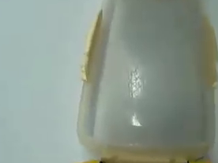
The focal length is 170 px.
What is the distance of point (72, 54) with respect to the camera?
16.7 cm

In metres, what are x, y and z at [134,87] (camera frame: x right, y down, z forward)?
(0.022, 0.005, 0.141)

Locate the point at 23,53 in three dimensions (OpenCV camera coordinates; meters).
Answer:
(-0.107, -0.034, 0.185)

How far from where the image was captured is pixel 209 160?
0.353 feet

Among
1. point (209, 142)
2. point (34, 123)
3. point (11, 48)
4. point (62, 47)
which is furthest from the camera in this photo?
point (11, 48)

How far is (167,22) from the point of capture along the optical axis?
0.516ft

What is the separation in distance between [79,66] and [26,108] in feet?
0.237

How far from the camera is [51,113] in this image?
0.495 feet

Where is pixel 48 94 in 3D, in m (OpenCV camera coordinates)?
(-0.060, 0.012, 0.158)

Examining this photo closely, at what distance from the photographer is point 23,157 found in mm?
143

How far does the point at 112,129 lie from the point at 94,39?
3.49 inches

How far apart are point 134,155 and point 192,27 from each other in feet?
0.442

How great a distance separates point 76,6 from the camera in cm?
19.2

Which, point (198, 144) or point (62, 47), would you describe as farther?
point (62, 47)

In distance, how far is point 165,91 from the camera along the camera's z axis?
135 millimetres

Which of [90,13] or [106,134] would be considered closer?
[106,134]

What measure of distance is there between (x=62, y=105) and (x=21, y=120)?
5.4cm

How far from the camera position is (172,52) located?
0.145m

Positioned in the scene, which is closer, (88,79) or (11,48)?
(88,79)

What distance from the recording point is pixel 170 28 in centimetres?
15.4

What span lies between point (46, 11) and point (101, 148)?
0.600ft

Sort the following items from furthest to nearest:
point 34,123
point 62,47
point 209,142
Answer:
point 62,47 → point 34,123 → point 209,142

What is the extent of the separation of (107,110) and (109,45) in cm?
6.2
